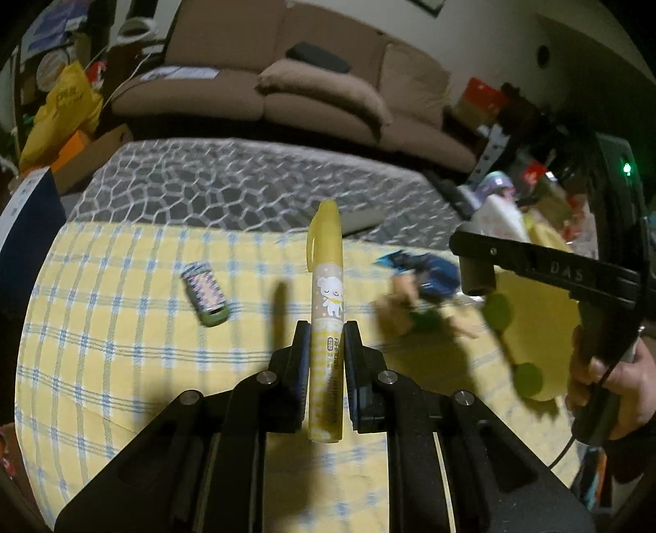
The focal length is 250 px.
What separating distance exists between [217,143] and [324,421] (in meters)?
0.452

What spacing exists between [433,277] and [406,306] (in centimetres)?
5.0

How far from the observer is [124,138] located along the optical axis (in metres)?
0.606

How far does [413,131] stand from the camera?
107.7 cm

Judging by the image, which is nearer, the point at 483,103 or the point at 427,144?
the point at 427,144

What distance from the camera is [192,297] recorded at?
19.6 centimetres

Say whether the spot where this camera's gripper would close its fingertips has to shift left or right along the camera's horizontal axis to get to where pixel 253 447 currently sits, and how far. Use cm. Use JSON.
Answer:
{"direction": "left", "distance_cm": 1.8}

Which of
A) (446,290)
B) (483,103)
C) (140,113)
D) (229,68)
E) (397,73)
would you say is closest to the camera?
(446,290)

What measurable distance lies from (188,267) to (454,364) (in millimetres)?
306

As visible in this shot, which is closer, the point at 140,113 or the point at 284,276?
the point at 284,276

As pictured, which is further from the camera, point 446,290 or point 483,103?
point 483,103

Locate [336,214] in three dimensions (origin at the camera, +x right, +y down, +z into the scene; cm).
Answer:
(0.7, -3.3, 16.5)

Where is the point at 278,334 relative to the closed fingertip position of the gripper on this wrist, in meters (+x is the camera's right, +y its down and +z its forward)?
(-0.041, 0.027, 0.083)

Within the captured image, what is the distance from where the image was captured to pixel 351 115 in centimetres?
85.1

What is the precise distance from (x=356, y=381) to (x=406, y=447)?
0.103ft

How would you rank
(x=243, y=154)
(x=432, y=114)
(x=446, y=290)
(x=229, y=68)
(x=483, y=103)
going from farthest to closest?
(x=483, y=103)
(x=432, y=114)
(x=229, y=68)
(x=243, y=154)
(x=446, y=290)

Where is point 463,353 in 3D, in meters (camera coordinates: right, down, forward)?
(0.172, 0.111, 0.272)

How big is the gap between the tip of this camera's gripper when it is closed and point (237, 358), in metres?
0.100

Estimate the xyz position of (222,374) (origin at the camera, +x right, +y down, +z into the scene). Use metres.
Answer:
(-0.081, 0.086, 0.174)

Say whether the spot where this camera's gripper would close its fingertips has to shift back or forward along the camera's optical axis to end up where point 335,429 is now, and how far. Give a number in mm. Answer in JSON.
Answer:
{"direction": "back", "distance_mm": 37}

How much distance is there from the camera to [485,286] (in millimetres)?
160

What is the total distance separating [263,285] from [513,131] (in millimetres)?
2576

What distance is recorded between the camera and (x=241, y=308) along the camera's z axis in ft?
0.713

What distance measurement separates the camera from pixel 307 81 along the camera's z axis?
0.731 metres

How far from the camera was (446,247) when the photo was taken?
420 mm

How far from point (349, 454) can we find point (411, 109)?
167.4 centimetres

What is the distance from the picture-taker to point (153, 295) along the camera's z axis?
0.191m
